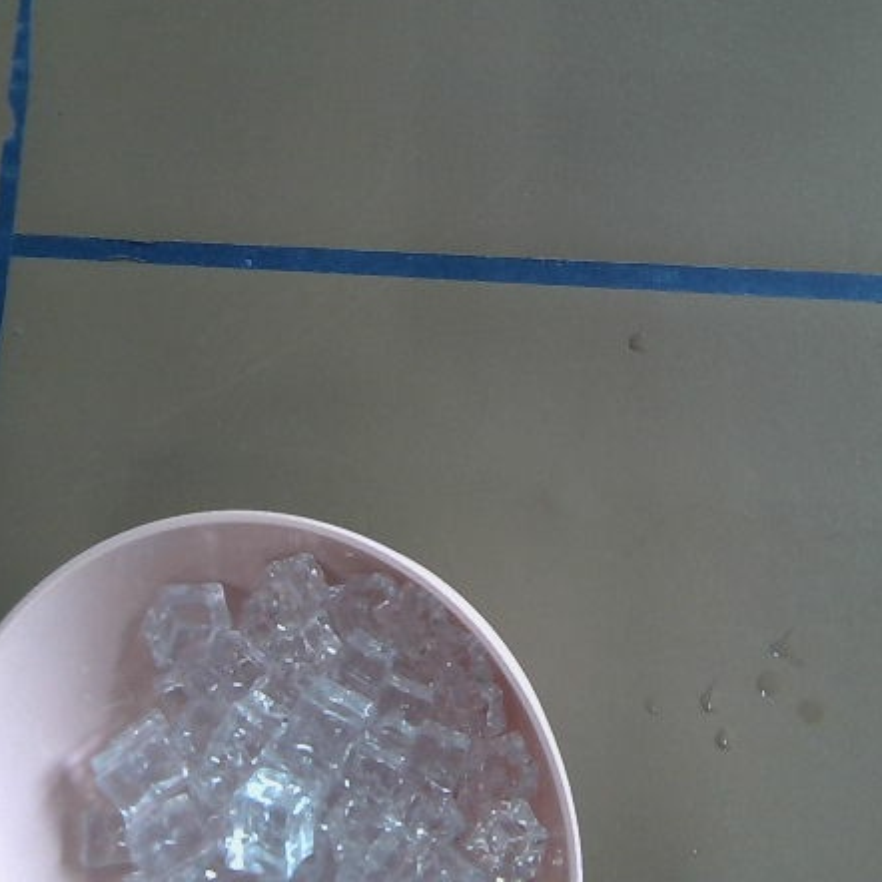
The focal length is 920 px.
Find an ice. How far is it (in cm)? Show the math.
Pixel: (272, 811)
Opposite edges: (230, 816), (313, 829)
Size in the image = sqrt((313 - 230)**2 + (829 - 816)**2) = 84 px
Real size ~ 2.7 cm
Depth = focal length * real size / size in the image = 920 * 2.7 / 84 = 29.6 cm
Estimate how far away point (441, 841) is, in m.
0.310
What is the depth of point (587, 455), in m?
0.355
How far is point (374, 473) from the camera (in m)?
0.367
